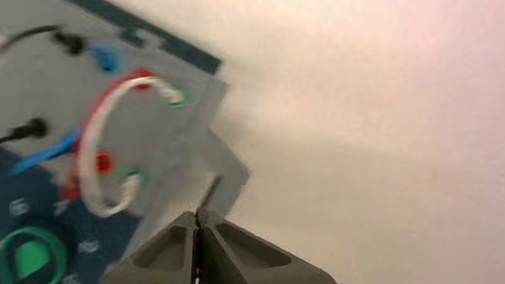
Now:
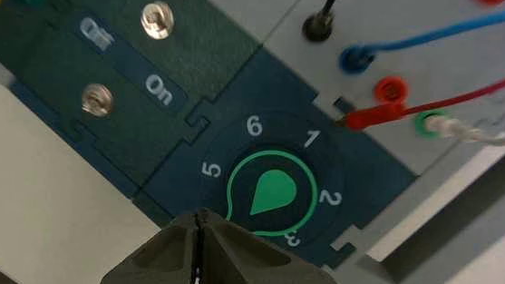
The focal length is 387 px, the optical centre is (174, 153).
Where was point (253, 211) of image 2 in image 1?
[23, 276]
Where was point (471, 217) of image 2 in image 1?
hidden
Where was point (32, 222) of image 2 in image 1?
out of view
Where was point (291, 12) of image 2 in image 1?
[16, 119]
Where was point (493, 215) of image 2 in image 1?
hidden
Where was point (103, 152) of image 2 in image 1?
out of view
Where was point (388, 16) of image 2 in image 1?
[83, 109]
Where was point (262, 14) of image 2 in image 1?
out of view
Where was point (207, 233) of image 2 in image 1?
on the gripper
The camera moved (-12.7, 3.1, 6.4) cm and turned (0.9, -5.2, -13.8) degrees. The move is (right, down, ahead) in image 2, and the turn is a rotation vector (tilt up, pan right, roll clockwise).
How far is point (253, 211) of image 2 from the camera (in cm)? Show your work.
In image 1: (23, 276)
Lens distortion: small
Corrected for the turn = (23, 276) rotated by (-0.9, 5.2, 13.8) degrees = (37, 244)
Disparity in x = 37 - 253 = -216 px
Pixels from centre = 37 - 174 = -137 px
Depth = (focal length × move right - pixels from centre × move ahead) / disparity = (387 × (-12.7) - (-137) × 6.4) / (-216) = (-4914.9 - (-876.8)) / (-216) = -4038.1 / (-216) = 18.7 cm
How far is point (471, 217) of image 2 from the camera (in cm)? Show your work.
In image 1: hidden, so can't triangulate
Depth ≈ 19.1 cm
